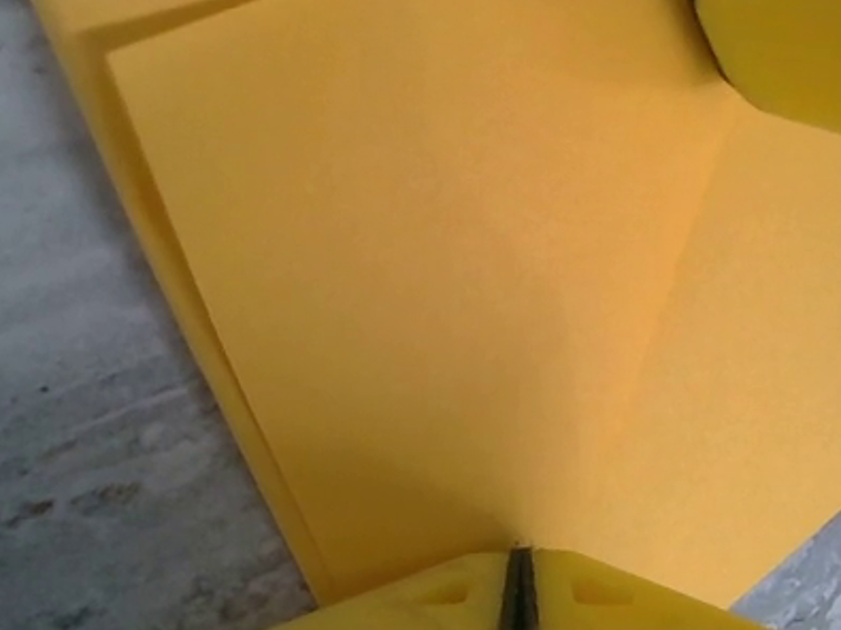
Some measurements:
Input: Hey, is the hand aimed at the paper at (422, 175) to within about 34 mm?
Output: No
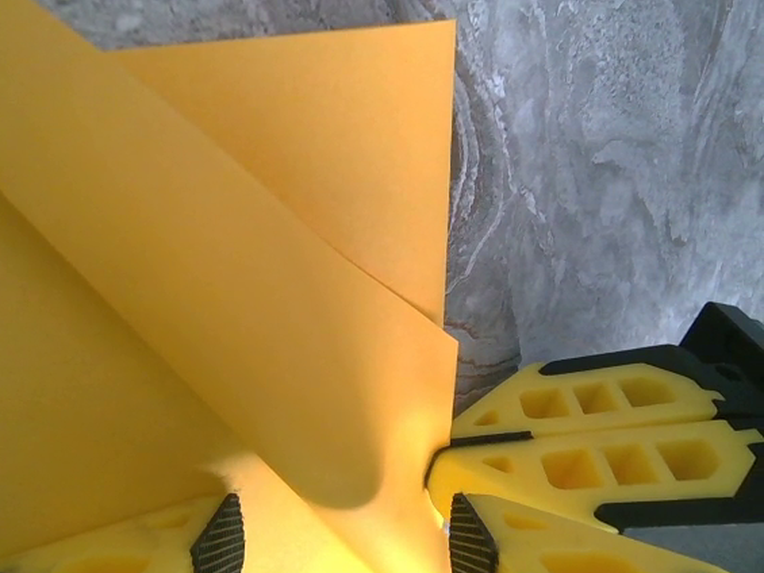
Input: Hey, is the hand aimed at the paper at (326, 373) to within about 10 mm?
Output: No
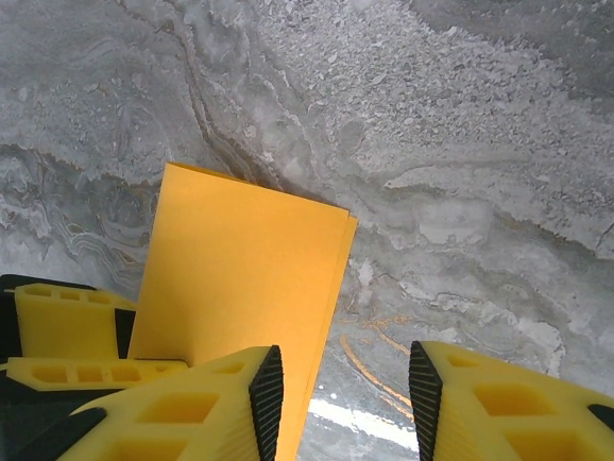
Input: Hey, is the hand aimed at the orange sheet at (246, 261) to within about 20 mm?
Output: No
